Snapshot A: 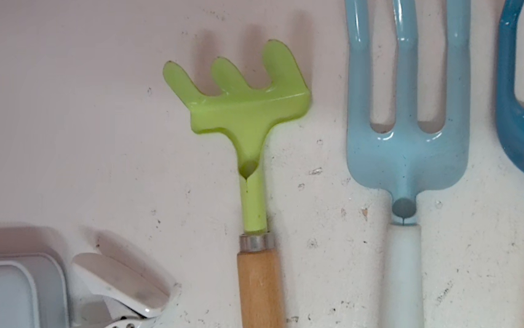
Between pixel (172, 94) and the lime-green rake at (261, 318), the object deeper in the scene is pixel (172, 94).
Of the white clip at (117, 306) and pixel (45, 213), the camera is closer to the white clip at (117, 306).
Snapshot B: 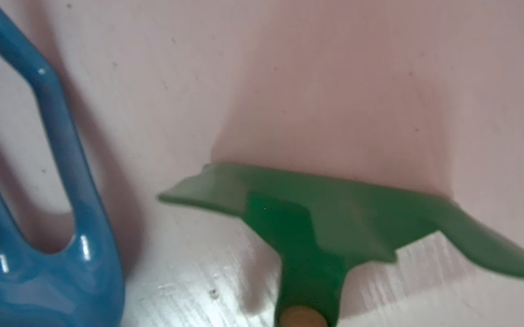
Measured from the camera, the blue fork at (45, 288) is 0.11 meters away.
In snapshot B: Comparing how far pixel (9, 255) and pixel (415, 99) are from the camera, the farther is pixel (9, 255).
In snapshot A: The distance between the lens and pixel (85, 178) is 0.29 meters.
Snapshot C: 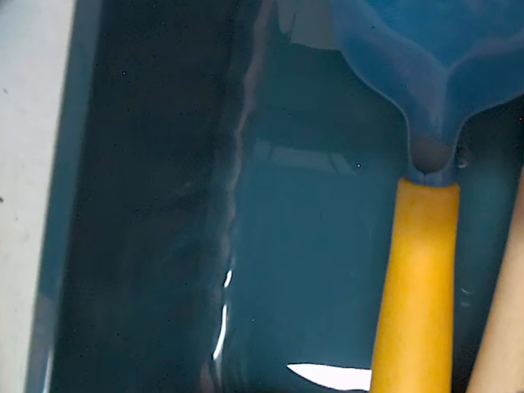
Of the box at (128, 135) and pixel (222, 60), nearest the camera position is the box at (128, 135).
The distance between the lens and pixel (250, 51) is 0.17 meters.
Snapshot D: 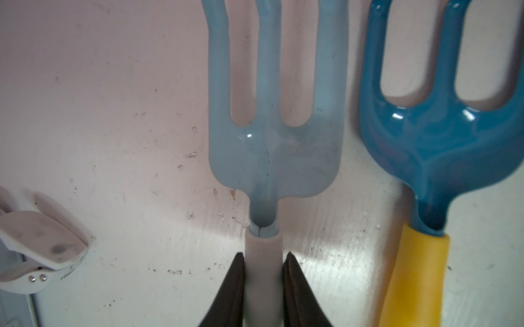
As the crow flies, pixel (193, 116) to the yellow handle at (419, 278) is 0.14 meters.
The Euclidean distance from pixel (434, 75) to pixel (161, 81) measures 0.15 meters.
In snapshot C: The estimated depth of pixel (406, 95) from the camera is 0.12 meters.
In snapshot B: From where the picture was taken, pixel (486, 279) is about 0.09 meters away.
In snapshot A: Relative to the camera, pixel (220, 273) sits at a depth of 0.25 meters.
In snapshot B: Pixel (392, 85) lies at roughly 0.08 meters from the camera.
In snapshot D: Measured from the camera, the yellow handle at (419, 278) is 0.09 meters away.
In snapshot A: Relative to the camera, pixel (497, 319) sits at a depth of 0.20 meters.
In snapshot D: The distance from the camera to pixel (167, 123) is 0.12 meters.
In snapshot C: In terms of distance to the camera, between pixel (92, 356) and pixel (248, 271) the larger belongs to pixel (248, 271).
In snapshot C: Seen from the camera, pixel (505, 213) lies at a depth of 0.15 meters.
